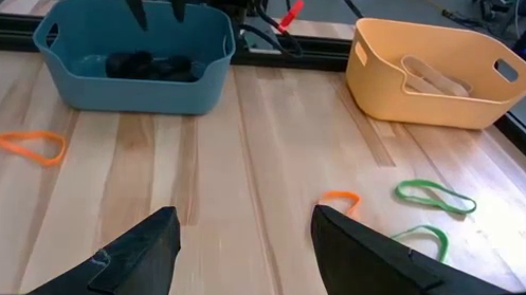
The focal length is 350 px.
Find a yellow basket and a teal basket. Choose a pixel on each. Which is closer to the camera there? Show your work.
Yellow basket: pixel (461, 52), depth ≈ 48.7 cm
Teal basket: pixel (92, 21), depth ≈ 43.0 cm
Depths: 43.0 < 48.7
Answer: teal basket
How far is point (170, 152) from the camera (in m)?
0.357
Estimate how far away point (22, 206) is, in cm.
28.9
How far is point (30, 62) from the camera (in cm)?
44.9
